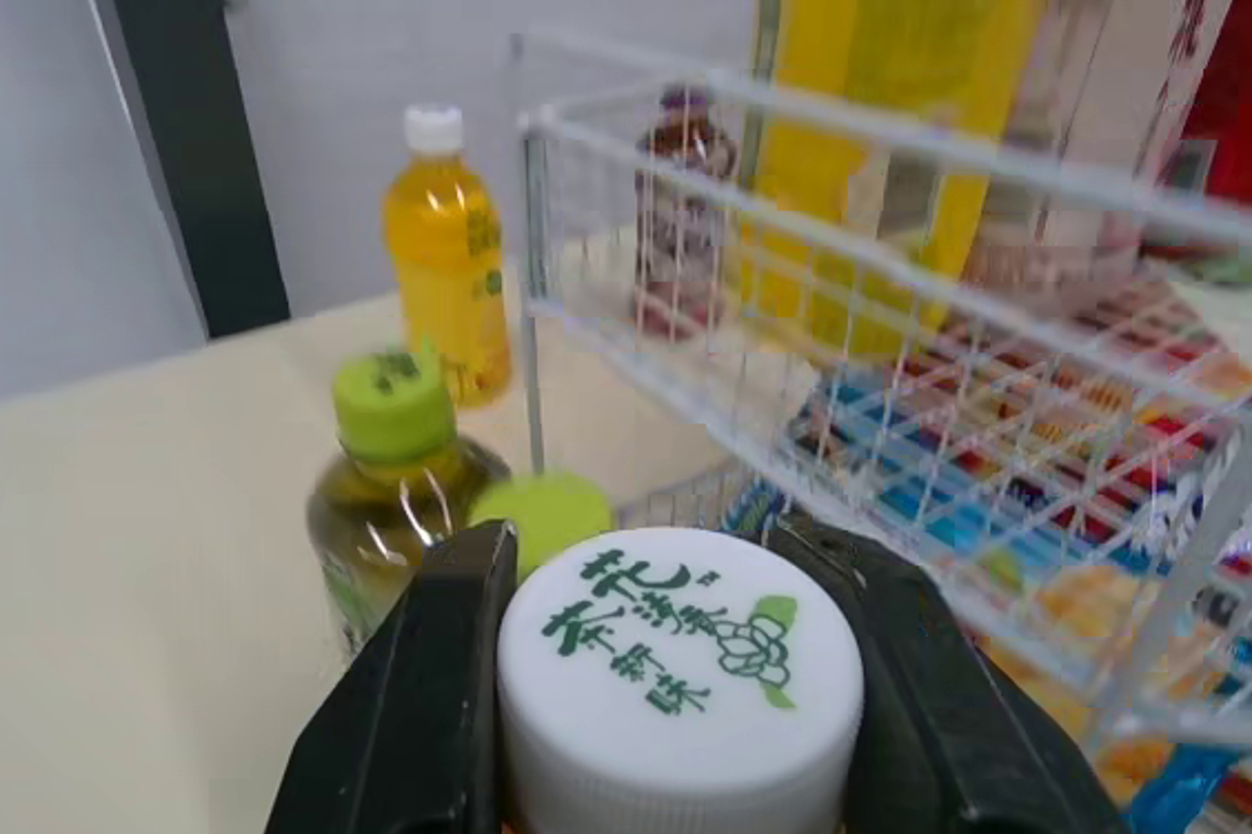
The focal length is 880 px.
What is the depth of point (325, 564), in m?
0.256
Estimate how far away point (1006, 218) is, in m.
0.226
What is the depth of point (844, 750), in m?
0.068
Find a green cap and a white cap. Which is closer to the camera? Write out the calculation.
Green cap: at (389, 393), depth ≈ 22.0 cm
White cap: at (684, 686), depth ≈ 7.0 cm
Comparison: 7.0 < 22.0
Closer to the camera: white cap
